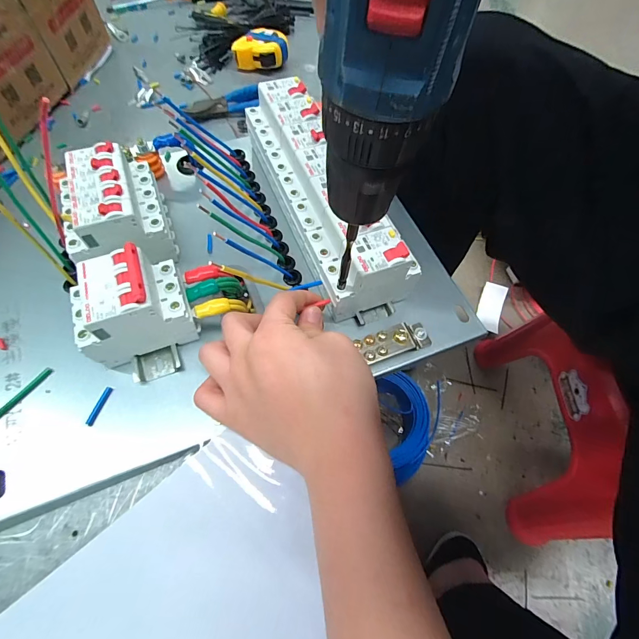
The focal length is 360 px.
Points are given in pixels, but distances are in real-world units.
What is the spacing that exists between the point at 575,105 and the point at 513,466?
0.631 metres

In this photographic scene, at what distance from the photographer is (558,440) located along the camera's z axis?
729mm

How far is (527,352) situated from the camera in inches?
25.52

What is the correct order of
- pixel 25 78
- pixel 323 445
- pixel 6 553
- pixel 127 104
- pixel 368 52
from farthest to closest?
1. pixel 127 104
2. pixel 25 78
3. pixel 6 553
4. pixel 323 445
5. pixel 368 52

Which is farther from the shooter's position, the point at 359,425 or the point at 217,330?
the point at 217,330

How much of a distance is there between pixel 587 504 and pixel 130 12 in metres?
1.050

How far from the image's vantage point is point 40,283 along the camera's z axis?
32.2cm

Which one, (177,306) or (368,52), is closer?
(368,52)

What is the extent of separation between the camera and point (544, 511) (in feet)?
1.825

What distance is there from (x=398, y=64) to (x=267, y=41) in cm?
52.1

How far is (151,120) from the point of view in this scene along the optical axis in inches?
18.59

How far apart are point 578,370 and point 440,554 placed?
0.357 m

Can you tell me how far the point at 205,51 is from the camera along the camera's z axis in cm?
52.5

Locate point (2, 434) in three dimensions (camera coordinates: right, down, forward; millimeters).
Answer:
(-234, 85, 265)

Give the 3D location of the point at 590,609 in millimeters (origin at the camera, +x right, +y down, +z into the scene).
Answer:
(443, 474, 586)

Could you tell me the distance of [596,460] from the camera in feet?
1.589

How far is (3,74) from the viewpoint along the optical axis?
399mm

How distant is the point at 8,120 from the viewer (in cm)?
41.1

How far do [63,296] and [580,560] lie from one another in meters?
0.869

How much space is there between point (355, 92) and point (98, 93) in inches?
21.18

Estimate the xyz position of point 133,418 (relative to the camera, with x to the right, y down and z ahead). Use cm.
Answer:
(-14.3, 7.6, 27.6)

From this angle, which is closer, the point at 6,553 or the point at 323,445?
the point at 323,445

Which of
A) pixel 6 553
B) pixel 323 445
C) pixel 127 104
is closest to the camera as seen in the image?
pixel 323 445
